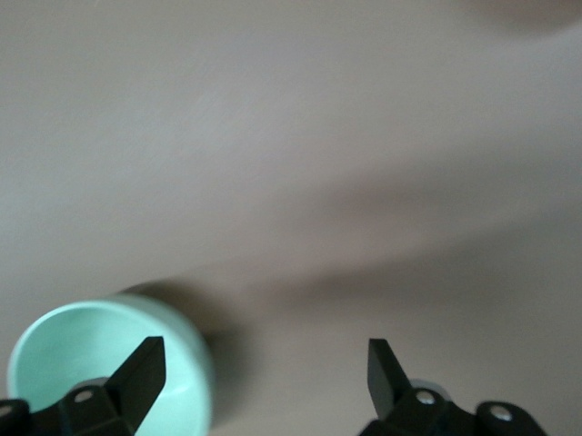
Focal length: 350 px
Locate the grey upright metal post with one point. I can't see the grey upright metal post here.
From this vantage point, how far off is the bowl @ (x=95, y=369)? 26.6 centimetres or so.
